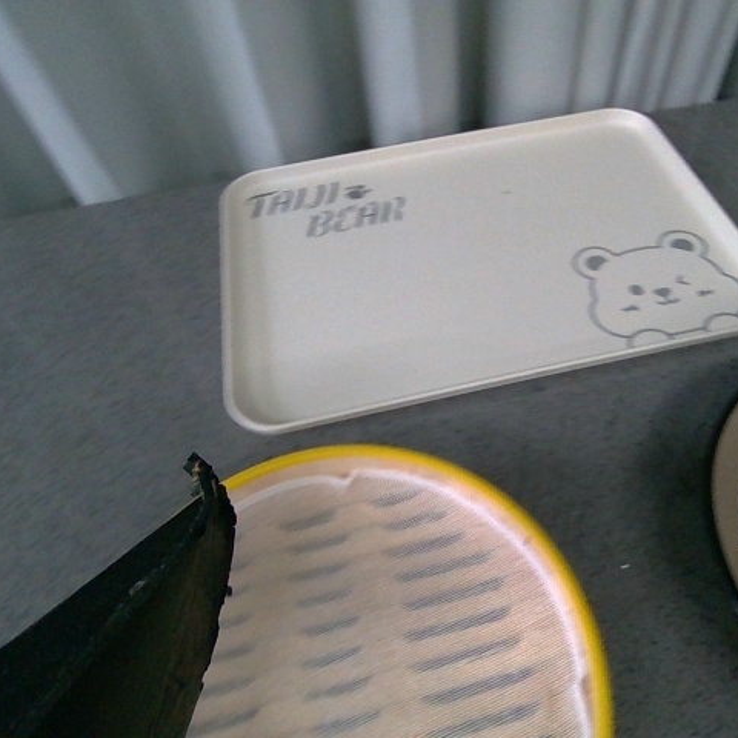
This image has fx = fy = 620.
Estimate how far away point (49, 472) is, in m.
0.387
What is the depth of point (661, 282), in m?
0.450
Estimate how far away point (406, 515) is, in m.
0.318
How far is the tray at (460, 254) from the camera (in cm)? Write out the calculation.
Physical size: about 39.1 cm
Opposite edges: (223, 311), (716, 206)
Size in pixels = sqrt((716 - 223)^2 + (311 - 206)^2) = 504 px
Depth = focal length * physical size / size in pixels = 620 * 39.1 / 504 = 48.1 cm
